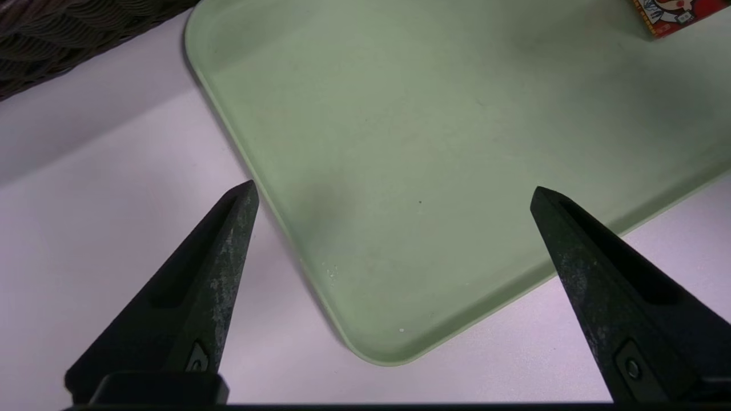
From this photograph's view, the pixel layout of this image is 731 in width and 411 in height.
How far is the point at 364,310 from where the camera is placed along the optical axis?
9.71 inches

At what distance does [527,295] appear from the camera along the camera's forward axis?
0.26 m

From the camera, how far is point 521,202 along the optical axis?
255 millimetres

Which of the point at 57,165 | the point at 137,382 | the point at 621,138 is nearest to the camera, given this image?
the point at 137,382

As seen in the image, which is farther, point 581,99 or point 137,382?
point 581,99

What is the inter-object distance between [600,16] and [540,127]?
0.09m

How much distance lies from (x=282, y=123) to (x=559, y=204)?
0.19 m

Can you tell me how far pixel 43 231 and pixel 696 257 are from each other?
45.0 cm

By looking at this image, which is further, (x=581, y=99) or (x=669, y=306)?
(x=581, y=99)

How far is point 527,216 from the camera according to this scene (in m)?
0.26

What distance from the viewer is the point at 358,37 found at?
0.25m

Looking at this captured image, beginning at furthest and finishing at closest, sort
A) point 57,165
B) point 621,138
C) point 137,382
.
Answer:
point 621,138
point 57,165
point 137,382

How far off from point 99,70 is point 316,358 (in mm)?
241

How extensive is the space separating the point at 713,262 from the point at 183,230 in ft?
1.23

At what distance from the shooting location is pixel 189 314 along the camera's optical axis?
0.237ft

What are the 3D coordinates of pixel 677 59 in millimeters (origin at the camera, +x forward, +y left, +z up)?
(265, -227, 108)

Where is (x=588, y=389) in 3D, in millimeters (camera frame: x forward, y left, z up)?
(256, -157, -128)

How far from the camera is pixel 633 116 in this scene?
0.26m

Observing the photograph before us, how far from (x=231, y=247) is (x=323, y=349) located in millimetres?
171

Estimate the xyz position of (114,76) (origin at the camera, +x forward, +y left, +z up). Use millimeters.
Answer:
(243, 167, 88)

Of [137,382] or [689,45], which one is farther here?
[689,45]

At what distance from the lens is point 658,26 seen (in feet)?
0.82

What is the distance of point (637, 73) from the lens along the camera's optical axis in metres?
0.26
